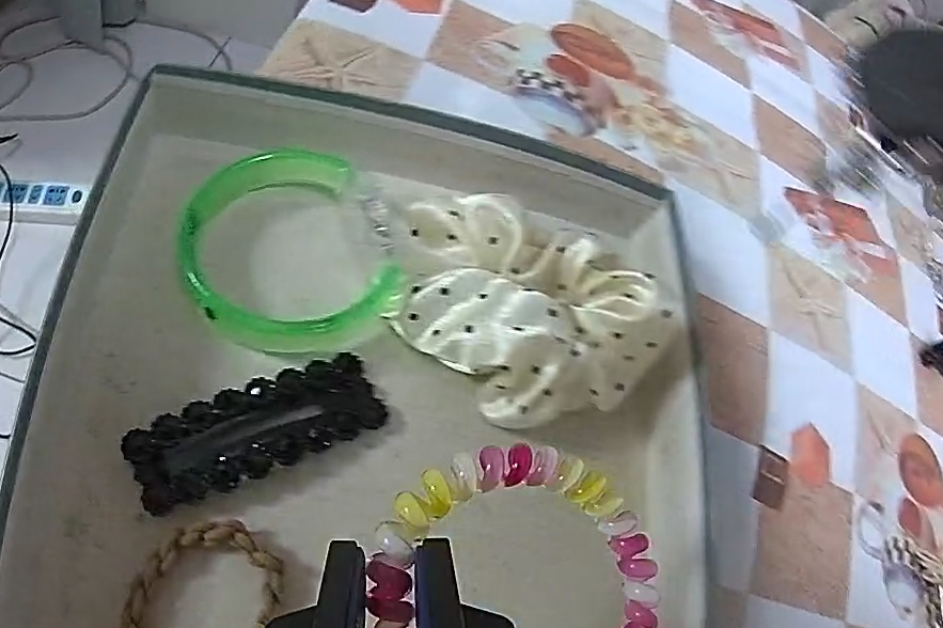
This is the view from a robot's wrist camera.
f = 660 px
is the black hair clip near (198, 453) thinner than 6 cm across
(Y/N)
Y
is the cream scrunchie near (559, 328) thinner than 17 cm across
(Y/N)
Y
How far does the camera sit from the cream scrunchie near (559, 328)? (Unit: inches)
about 7.9 in
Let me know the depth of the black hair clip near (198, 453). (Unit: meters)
about 0.186 m
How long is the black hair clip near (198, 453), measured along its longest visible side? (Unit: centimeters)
about 7.9 cm
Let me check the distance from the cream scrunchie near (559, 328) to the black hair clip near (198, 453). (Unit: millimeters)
about 116 mm
